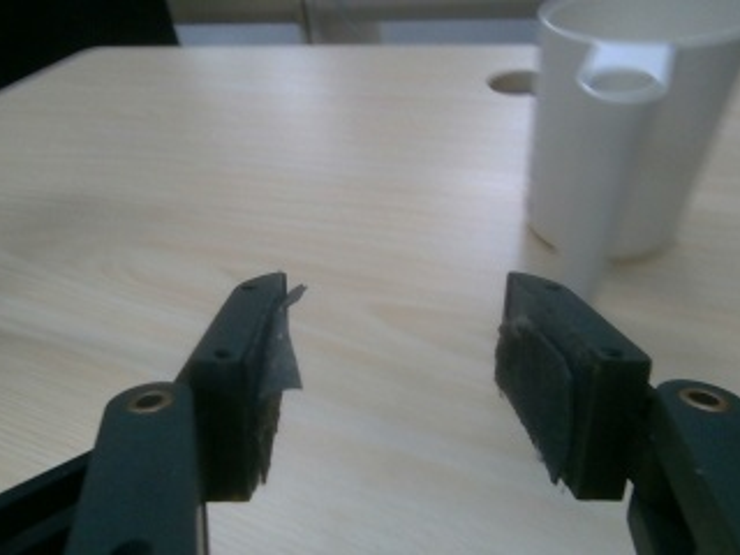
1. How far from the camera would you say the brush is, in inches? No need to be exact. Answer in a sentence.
This photo doesn't show any brush.
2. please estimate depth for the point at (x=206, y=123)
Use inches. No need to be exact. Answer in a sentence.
The distance between the lens and the point at (x=206, y=123) is 16in.
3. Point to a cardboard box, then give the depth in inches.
This photo doesn't show any cardboard box.
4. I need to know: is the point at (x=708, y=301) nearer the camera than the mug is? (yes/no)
no
